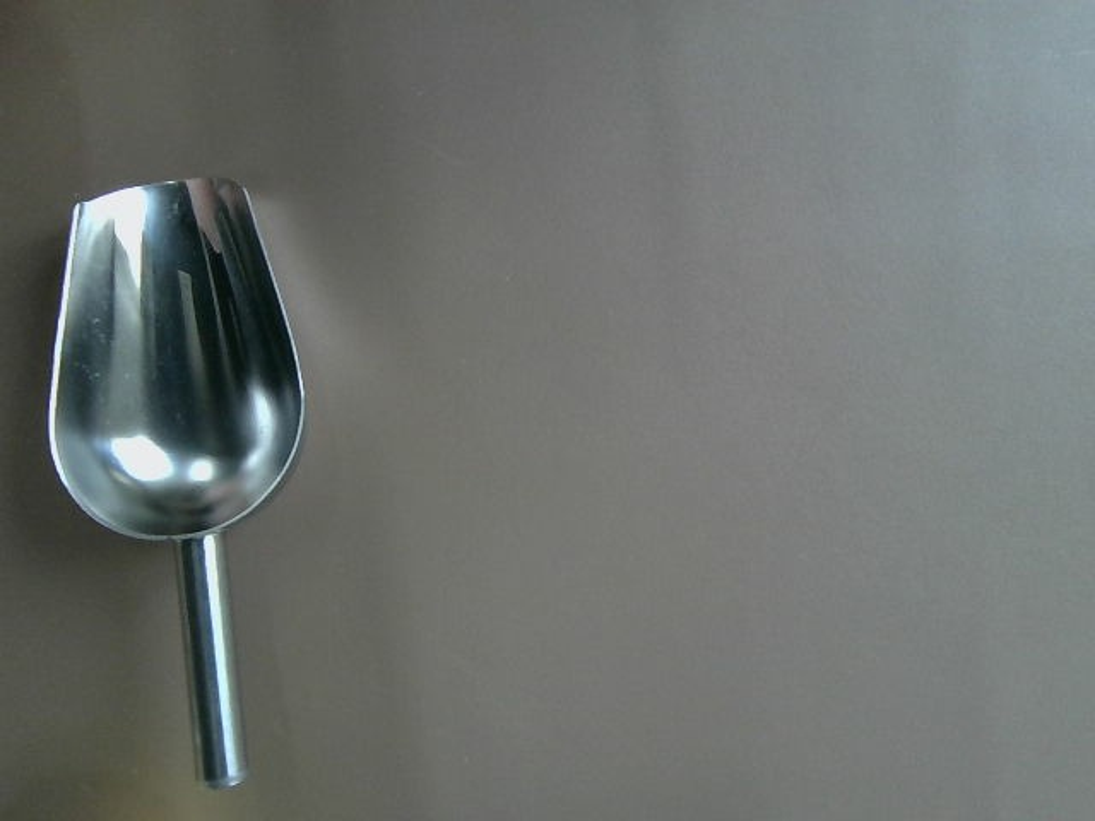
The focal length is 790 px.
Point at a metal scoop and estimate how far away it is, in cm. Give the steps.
Position in the image: (171, 395)
Edges: (56, 469), (275, 488)
Apparent size = sqrt((275 - 56)**2 + (488 - 469)**2) = 220 px
Physical size ~ 8.1 cm
Distance from the camera = focal length * physical size / apparent size = 790 * 8.1 / 220 = 29.1 cm
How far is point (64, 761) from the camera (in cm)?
35.0
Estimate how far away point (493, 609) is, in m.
0.352
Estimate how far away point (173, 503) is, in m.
0.310
